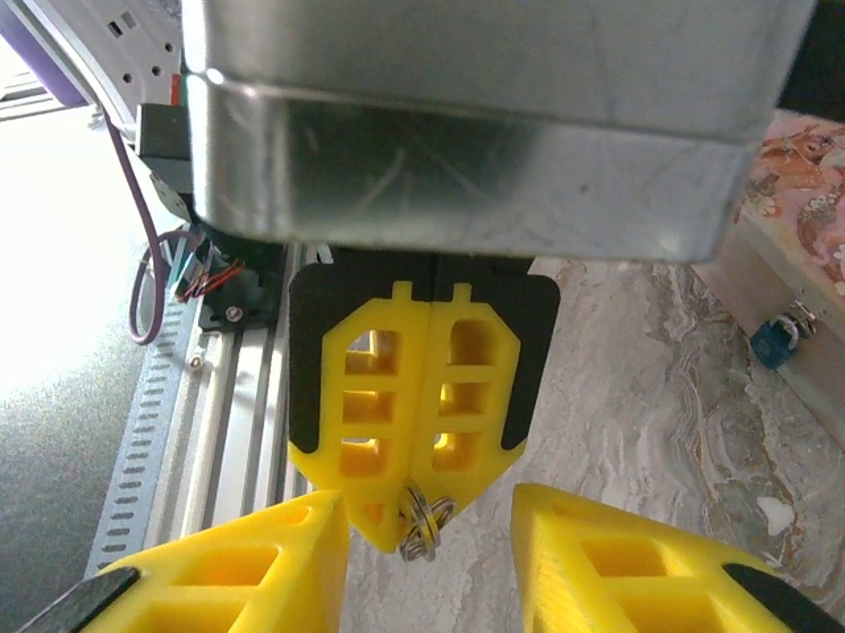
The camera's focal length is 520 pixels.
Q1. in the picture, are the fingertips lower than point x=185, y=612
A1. no

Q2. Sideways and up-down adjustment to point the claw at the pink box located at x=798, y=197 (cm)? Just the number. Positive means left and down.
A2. -23.1, -0.5

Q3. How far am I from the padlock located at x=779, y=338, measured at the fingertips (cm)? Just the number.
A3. 31.2

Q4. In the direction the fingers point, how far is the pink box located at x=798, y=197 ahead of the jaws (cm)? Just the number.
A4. 24.6

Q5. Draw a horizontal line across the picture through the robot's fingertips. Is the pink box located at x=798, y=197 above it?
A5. yes

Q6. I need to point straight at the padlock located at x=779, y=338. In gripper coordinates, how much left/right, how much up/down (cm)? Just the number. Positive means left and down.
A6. -21.9, 7.4

